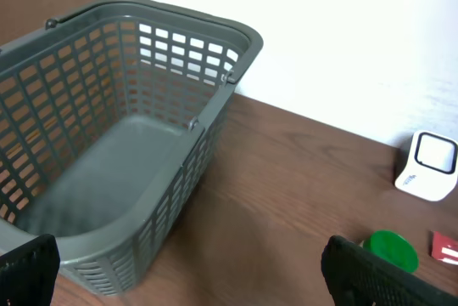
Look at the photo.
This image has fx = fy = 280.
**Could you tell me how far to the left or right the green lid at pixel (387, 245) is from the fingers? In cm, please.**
29.3 centimeters right

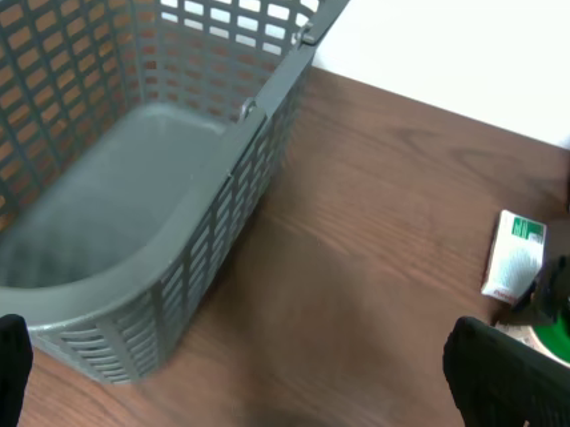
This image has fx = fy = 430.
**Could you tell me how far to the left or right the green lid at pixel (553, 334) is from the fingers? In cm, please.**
27.5 centimeters right

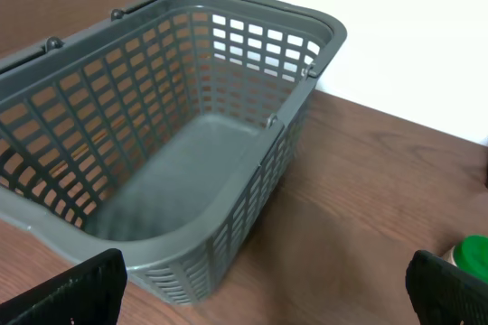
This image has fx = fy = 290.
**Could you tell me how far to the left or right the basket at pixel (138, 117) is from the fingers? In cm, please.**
20.7 centimeters left

